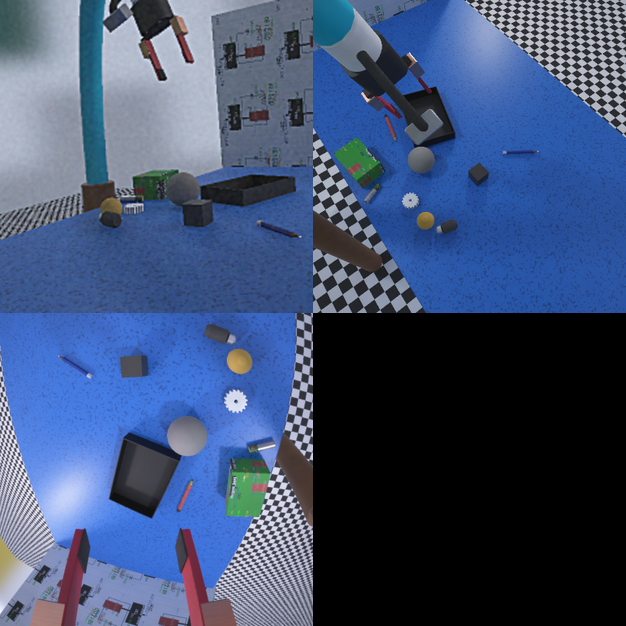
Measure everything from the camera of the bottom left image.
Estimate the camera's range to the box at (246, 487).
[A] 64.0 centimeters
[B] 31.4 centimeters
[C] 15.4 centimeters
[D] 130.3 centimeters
B

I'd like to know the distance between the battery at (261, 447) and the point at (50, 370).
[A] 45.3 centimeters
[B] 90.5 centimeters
A

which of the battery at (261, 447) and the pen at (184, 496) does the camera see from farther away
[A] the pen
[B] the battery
A

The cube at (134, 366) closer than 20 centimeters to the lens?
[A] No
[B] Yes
A

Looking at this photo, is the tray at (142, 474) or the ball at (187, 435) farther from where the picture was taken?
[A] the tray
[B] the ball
A

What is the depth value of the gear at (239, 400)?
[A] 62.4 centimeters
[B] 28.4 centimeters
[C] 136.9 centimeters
B

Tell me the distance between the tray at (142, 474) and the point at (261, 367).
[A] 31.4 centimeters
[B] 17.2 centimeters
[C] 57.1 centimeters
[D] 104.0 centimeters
A

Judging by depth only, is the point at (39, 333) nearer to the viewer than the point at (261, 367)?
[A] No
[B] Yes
A

